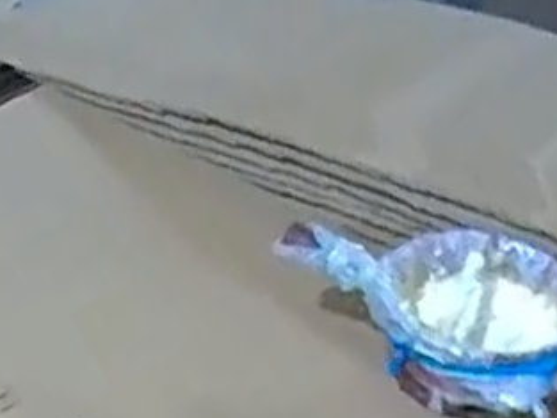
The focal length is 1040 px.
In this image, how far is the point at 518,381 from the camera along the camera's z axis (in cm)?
93.3

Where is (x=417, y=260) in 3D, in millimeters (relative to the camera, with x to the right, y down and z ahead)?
(141, 53, 1063)

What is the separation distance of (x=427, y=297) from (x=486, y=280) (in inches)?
2.47

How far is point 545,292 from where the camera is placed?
1034 millimetres

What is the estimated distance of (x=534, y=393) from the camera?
0.93 meters

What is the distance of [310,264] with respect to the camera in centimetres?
102.6

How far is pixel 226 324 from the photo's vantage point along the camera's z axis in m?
1.05

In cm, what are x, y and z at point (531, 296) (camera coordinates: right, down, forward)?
(25.2, 8.7, 104.0)

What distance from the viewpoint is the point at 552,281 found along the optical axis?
1.03 meters

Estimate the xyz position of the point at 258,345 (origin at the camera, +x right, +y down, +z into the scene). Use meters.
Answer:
(-0.020, 0.139, 1.055)

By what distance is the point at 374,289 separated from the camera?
1.02 m

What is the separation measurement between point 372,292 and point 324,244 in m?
0.07

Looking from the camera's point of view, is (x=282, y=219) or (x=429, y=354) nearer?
(x=429, y=354)

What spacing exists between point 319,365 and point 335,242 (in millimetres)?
131

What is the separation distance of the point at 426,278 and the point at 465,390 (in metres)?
0.16

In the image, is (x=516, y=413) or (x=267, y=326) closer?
(x=516, y=413)

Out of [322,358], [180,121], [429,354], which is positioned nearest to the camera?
[429,354]

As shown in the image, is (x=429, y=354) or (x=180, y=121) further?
(x=180, y=121)

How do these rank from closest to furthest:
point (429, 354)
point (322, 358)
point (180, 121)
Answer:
point (429, 354) → point (322, 358) → point (180, 121)

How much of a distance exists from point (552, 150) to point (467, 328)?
26.8 centimetres

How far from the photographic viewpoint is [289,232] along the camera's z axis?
41.26 inches

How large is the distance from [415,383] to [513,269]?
17.7 cm

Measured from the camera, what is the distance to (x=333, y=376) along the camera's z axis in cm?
105.0
